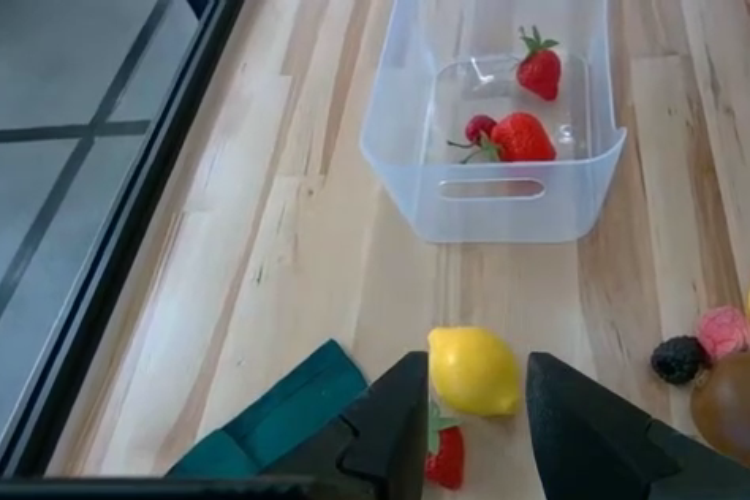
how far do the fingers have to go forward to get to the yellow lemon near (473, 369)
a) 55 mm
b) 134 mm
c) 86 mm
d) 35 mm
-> b
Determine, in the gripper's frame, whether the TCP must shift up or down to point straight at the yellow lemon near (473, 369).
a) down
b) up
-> a
